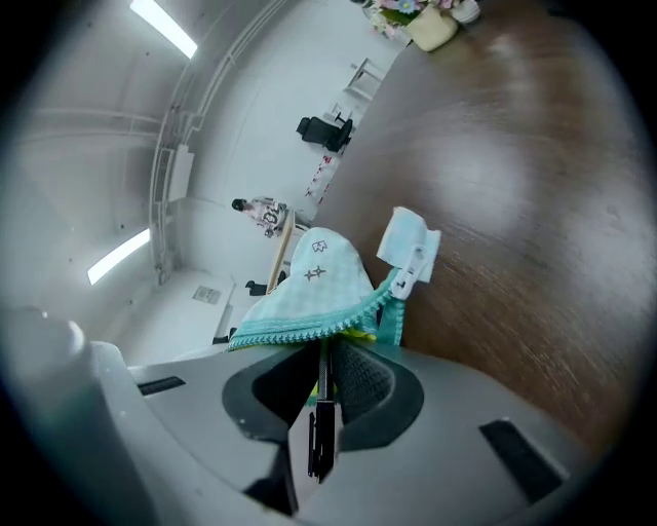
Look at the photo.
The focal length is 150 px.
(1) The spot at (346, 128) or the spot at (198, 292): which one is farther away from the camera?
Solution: The spot at (198, 292)
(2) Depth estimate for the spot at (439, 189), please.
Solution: 0.12 m
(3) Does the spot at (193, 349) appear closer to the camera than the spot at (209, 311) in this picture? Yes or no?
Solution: Yes
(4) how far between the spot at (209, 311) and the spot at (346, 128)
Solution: 4.27 m
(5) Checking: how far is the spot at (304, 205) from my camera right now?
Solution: 3.19 m
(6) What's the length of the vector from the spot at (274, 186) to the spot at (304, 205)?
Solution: 0.73 m
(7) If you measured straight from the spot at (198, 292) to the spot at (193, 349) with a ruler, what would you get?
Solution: 1.43 m
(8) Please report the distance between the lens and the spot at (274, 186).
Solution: 2.88 m
